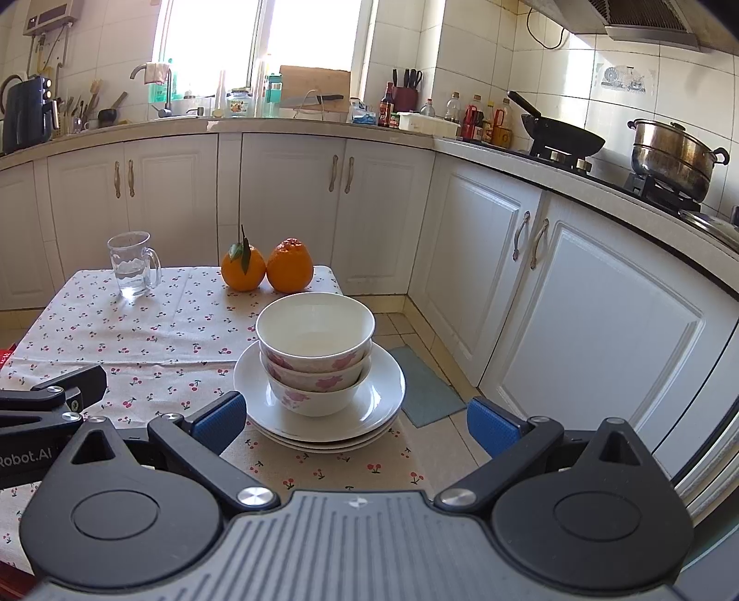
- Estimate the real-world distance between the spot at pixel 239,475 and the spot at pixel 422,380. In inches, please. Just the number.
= 49.3
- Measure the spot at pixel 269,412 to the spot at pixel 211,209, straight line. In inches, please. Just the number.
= 42.3
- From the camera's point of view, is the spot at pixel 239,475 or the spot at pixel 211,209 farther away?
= spot at pixel 211,209
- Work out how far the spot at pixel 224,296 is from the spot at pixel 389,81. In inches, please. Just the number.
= 60.5
